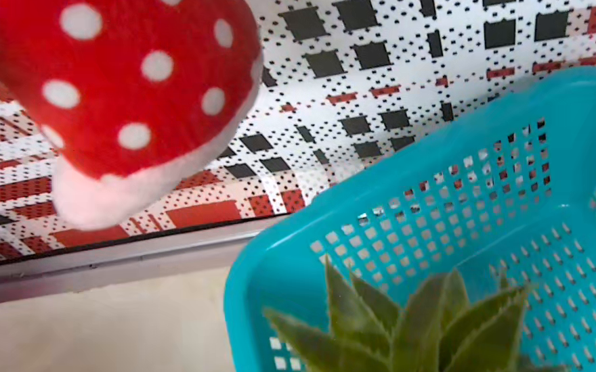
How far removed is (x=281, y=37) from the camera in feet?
0.909

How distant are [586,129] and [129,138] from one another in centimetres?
25.8

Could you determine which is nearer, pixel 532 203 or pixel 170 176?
pixel 170 176

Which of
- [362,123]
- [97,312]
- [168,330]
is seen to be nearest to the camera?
[362,123]

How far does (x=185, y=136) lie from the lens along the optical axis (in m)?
0.156

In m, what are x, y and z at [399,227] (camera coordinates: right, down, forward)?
(0.069, 0.026, 0.297)

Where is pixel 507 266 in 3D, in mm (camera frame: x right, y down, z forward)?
(154, 56, 312)

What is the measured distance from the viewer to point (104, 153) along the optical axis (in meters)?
0.154

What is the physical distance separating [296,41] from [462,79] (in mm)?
113

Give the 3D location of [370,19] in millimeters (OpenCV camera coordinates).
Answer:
(43, -90, 258)

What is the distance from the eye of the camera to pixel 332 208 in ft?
0.909

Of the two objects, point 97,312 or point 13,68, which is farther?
point 97,312

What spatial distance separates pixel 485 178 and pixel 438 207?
0.120 feet

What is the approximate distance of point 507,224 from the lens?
31.8cm

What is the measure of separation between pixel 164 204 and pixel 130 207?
0.988ft

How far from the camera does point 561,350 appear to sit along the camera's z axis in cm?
27.4

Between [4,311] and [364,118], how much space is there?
353 millimetres

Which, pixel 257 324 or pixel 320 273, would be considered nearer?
pixel 257 324

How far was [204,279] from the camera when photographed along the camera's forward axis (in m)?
0.418

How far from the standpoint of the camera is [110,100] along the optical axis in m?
0.144

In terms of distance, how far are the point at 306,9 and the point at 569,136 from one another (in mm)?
185

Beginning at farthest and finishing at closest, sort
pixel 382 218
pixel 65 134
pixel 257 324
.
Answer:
pixel 382 218 > pixel 257 324 > pixel 65 134

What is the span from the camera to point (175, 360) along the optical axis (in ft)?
1.294
